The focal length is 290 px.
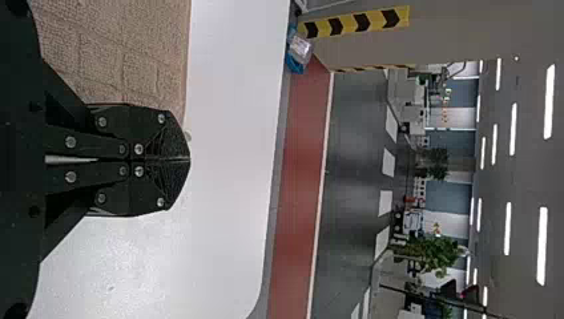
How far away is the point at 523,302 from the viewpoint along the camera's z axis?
5417 millimetres

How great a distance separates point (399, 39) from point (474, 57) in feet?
2.206

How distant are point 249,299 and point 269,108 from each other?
0.833ft

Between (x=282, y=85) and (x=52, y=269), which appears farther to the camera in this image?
(x=282, y=85)

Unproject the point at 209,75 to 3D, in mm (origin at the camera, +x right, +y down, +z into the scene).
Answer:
(-78, -85, 293)

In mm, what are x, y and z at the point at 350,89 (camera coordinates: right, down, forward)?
(824, -881, 3704)

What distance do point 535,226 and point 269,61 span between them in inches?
263.17

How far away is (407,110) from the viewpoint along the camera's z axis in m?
7.931

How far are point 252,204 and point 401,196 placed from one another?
412.50 inches

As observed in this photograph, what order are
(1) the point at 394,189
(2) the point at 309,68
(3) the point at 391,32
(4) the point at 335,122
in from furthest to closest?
(1) the point at 394,189 > (4) the point at 335,122 > (2) the point at 309,68 > (3) the point at 391,32

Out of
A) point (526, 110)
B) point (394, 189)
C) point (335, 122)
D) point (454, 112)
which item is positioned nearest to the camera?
point (335, 122)

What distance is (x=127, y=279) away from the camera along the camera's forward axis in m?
0.225

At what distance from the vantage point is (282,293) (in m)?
2.347

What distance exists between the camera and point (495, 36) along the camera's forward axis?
192.8cm

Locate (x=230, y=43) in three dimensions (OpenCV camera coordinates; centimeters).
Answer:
(-6.1, -12.7, 31.8)

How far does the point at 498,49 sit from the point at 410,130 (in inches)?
258.79

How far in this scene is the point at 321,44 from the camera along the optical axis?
2.312 meters

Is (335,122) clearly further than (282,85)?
Yes

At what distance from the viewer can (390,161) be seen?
7129 millimetres

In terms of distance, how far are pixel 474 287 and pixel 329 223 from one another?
3839 mm

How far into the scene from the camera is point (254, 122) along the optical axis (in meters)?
0.367

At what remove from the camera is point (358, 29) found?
2.017m

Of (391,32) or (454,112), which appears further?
(454,112)
